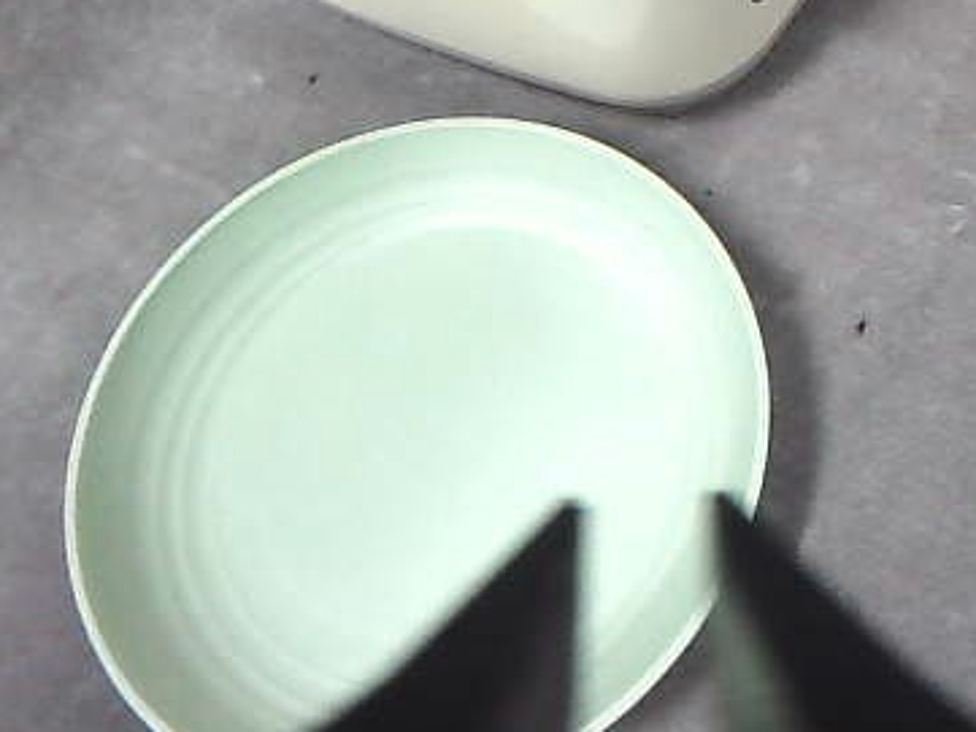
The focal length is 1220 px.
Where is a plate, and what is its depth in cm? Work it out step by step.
Location: (450, 328)
Edges: (68, 480), (767, 405)
Apparent size = sqrt((767 - 68)^2 + (480 - 405)^2) = 703 px
Real size: about 19.9 cm
Depth = focal length * real size / apparent size = 1220 * 19.9 / 703 = 34.5 cm
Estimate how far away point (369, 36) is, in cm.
44.9
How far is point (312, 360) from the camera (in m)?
0.38
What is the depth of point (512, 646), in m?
0.09
